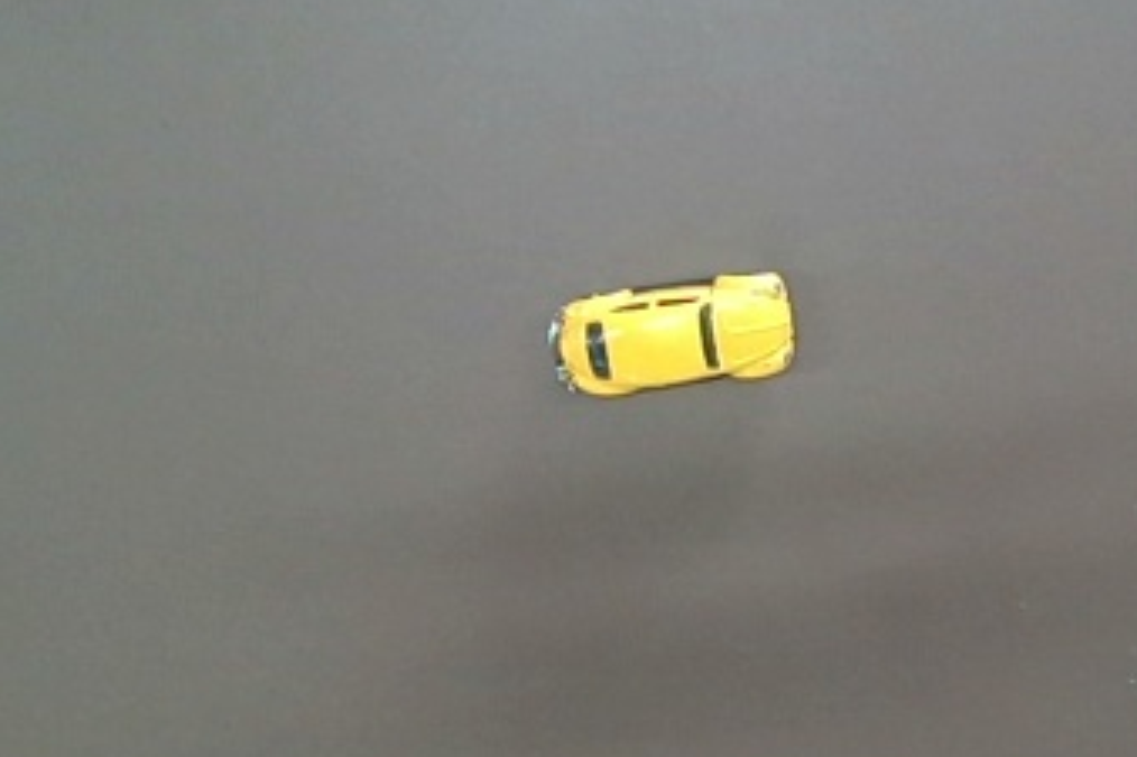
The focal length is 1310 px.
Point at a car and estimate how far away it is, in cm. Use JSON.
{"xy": [677, 334], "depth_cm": 57.8}
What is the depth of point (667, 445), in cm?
61.9
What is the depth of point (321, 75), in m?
0.58
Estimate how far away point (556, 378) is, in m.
0.61
